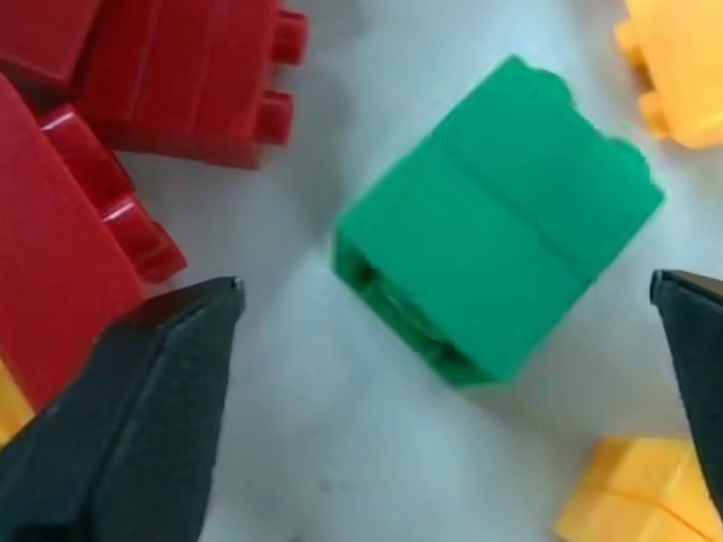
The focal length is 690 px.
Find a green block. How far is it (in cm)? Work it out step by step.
Position in the image: (497, 220)
Opposite edges: (394, 331), (586, 121)
Apparent span = sqrt((586 - 394)^2 + (331 - 121)^2) = 285 px
Physical span: about 4.5 cm
Distance = focal length * physical span / apparent span = 690 * 4.5 / 285 = 10.9 cm
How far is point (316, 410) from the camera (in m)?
0.11
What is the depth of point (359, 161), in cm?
12.2
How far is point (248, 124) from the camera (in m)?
0.10
